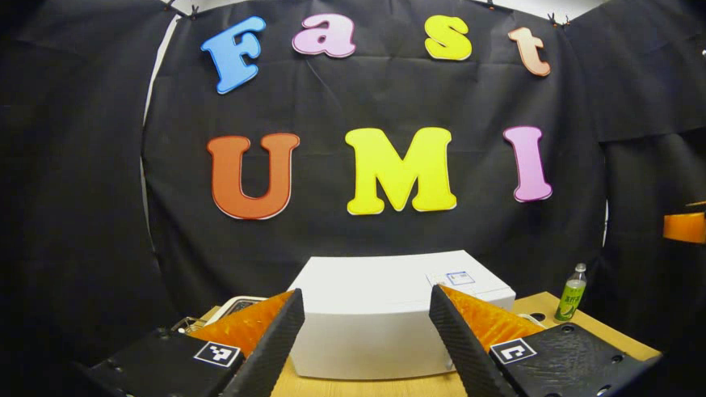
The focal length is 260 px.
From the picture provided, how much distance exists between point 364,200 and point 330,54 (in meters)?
0.556

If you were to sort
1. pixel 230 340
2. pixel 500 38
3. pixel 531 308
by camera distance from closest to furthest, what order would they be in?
pixel 230 340
pixel 531 308
pixel 500 38

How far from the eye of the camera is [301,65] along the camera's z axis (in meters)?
0.726

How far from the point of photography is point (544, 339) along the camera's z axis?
2.41 inches

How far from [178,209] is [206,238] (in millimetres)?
137

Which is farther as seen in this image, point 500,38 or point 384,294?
point 500,38

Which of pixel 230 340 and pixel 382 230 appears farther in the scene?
pixel 382 230

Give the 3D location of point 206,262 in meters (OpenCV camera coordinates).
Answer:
(-0.477, 0.242, 0.720)

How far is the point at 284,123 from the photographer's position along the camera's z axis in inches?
29.11

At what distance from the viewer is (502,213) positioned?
0.752 metres

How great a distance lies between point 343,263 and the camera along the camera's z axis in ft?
1.805

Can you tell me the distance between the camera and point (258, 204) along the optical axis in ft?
2.418

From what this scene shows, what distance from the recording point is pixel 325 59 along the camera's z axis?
0.727 m

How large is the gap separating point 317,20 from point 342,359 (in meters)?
1.089

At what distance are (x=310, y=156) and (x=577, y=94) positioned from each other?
1072 millimetres

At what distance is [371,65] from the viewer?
2.404 ft

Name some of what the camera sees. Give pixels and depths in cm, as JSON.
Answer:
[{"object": "white microwave", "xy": [372, 327], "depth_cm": 34.9}]

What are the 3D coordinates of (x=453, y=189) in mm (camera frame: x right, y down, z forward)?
(318, -29, 772)
